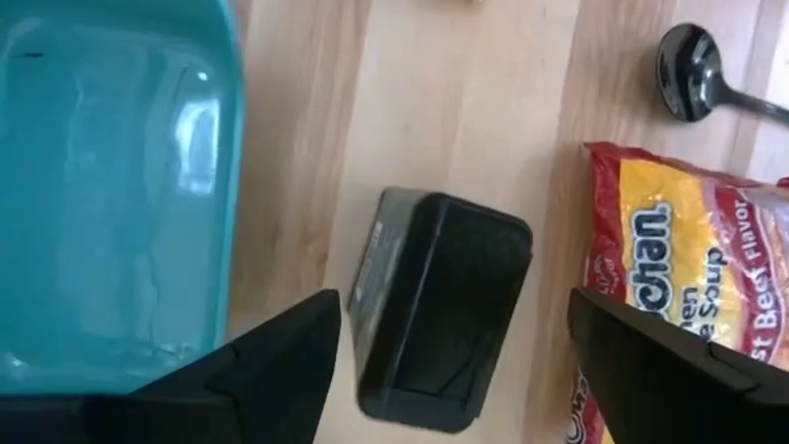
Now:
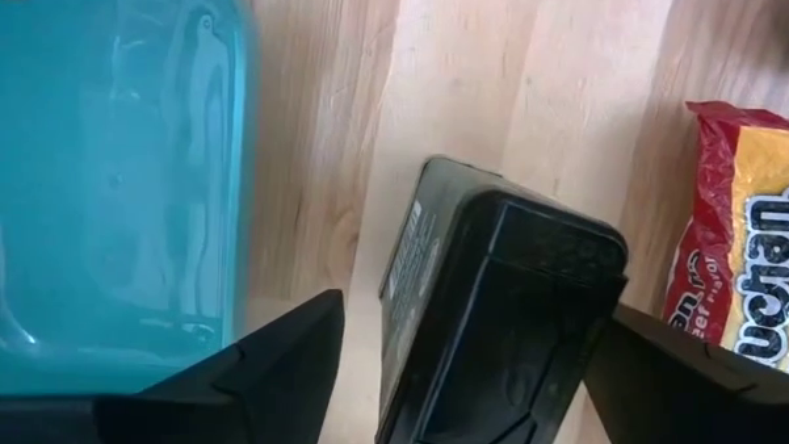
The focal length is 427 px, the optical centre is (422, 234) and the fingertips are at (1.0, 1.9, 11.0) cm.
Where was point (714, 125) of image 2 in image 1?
[603, 159]
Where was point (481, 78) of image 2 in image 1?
[426, 124]
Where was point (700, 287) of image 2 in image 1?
[605, 284]
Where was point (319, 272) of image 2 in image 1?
[293, 289]
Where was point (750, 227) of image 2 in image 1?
[635, 235]
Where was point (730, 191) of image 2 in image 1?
[618, 208]
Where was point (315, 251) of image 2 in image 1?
[290, 271]
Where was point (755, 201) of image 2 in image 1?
[637, 215]
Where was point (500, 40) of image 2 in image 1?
[440, 95]
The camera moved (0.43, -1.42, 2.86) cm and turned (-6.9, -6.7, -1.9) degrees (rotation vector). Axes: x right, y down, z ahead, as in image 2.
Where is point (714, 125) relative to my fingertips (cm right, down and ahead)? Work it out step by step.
Match in image 1: (603, 159)
Lens distortion: small
Corrected for the turn = (603, 159) rotated by (6.9, 6.7, 1.9) degrees = (675, 106)
Parallax in x = 675 − 714 = -39 px
Pixels from centre = 675 − 422 = 253 px
Depth = (focal length × move right − pixels from centre × move ahead) / parallax = (427 × 0.43 − 253 × 2.86) / (-39) = (183.61 − 723.58) / (-39) = -539.97 / (-39) = 13.8 cm
Right of the camera ≈ 9.6 cm
Down from the camera ≈ -3.6 cm
Offset = (right, down, depth) − fingertips = (9.6, -3.6, 13.8) − (1.0, 1.9, 11.0) = (8.6, -5.5, 2.8) cm
Between the fingers? no
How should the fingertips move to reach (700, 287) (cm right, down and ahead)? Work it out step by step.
Match in image 1: (605, 284)
Lens distortion: small
Corrected for the turn = (605, 284) rotated by (6.9, 6.7, 1.9) degrees = (665, 241)
Parallax in y = 241 − 287 = -46 px
Pixels from centre = 241 − 234 = 7 px
Depth = (focal length × move down − pixels from centre × move ahead) / parallax = (427 × (-1.42) − 7 × 2.86) / (-46) = (-606.34 − 20.02) / (-46) = -626.36 / (-46) = 13.6 cm
Right of the camera = (x − centre x) × depth / focal length = (700 − 422) × 13.6 / 427 = 8.9 cm
Down from the camera = (y − centre y) × depth / focal length = (287 − 234) × 13.6 / 427 = 1.7 cm
Offset = (right, down, depth) − fingertips = (8.9, 1.7, 13.6) − (1.0, 1.9, 11.0) = (7.9, -0.2, 2.6) cm
Between the fingers? no
